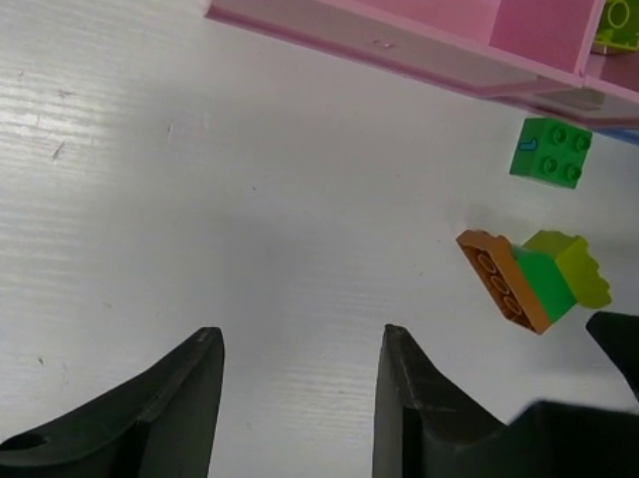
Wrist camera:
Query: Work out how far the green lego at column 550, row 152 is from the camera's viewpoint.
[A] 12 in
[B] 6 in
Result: A
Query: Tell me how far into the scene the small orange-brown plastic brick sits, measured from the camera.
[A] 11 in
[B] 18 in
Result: A
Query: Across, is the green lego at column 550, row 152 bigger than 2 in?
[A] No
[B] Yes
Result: A
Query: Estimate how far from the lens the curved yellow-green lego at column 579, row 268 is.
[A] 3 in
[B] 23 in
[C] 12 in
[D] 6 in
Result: C
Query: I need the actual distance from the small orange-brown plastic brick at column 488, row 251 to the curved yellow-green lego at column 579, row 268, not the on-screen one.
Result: 2 in
